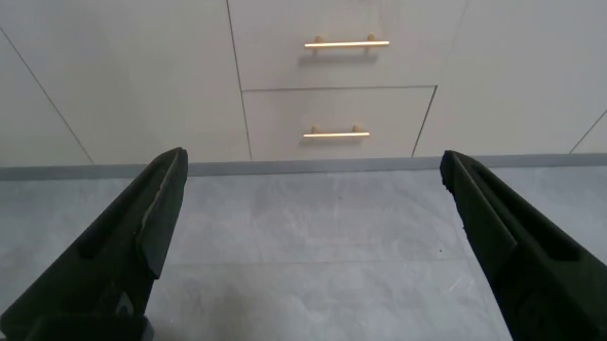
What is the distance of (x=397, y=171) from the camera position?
940mm

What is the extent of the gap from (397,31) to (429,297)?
0.54m

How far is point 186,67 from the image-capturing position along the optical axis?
630mm

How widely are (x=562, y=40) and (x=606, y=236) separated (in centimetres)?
50.8

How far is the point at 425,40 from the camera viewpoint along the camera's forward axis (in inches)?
24.42

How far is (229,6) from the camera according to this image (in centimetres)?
54.9

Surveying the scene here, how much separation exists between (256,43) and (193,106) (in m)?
0.20

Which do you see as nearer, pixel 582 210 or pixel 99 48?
pixel 99 48

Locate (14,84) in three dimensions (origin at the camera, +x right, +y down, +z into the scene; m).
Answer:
(-0.562, -0.167, 0.629)

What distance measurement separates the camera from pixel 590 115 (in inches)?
31.42

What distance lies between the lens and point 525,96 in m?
0.74

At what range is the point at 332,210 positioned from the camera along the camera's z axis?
852 mm

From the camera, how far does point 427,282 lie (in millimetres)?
737

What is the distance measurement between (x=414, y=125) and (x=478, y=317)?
1.396 ft

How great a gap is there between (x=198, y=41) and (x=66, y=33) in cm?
22.6

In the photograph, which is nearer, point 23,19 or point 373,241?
point 23,19

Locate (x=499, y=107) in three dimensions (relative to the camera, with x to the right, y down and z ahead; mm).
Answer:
(438, -141, 759)

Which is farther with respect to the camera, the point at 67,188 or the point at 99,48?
the point at 67,188

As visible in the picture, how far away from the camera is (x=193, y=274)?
73.9cm

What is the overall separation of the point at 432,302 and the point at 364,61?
20.30 inches

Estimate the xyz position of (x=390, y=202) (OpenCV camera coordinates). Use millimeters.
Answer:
(223, 83, 869)
